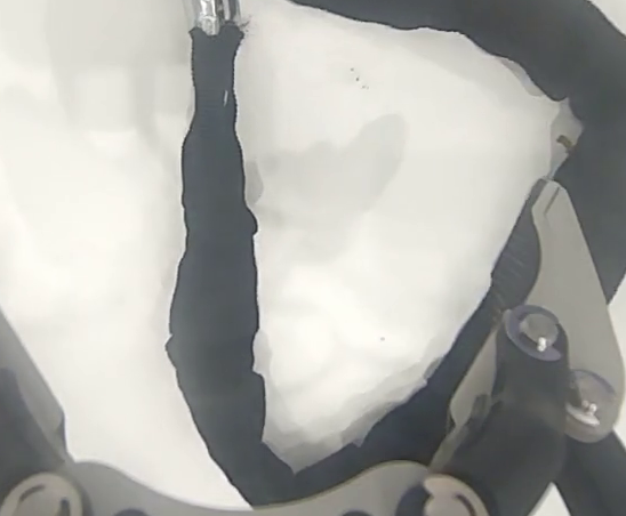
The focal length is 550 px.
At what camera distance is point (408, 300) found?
0.732 ft

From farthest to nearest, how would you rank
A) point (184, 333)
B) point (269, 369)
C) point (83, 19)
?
point (269, 369)
point (184, 333)
point (83, 19)

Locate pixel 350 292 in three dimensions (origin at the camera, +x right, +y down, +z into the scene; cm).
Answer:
(1.4, 1.3, 21.8)

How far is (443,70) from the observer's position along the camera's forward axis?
182 mm

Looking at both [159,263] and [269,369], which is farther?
[269,369]

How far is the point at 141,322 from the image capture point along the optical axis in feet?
0.703

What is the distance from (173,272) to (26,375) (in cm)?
12.7

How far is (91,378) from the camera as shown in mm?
224

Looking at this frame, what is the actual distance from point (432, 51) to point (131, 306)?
5.68 inches

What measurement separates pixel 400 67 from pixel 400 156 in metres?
0.032

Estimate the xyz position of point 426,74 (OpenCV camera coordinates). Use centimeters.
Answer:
(3.9, -6.2, 18.2)

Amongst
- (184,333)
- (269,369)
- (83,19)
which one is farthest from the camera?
(269,369)

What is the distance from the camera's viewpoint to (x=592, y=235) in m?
0.192

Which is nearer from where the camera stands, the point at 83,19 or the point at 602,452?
the point at 602,452

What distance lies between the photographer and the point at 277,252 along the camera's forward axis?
207 millimetres

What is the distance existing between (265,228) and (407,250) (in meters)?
0.054

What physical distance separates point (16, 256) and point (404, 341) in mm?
154

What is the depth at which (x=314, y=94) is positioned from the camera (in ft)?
0.591

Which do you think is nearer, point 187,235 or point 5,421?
point 5,421

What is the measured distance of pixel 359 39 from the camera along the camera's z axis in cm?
17.4

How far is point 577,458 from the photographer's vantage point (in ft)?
0.286

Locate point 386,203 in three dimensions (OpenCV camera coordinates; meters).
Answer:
(0.027, -0.020, 0.203)

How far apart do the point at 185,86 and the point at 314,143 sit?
4.9 centimetres
